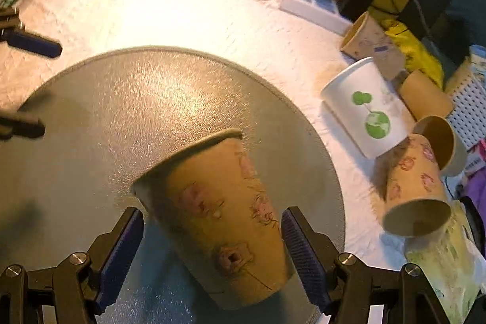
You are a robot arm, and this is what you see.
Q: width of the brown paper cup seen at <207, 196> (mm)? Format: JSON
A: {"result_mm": 52}
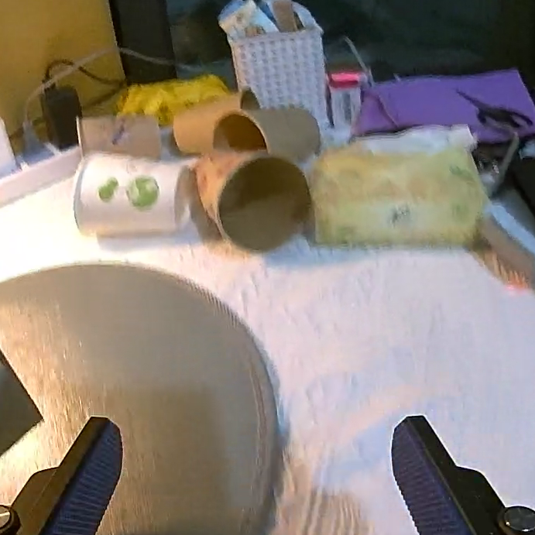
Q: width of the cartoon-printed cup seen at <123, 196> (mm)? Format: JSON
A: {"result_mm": 59}
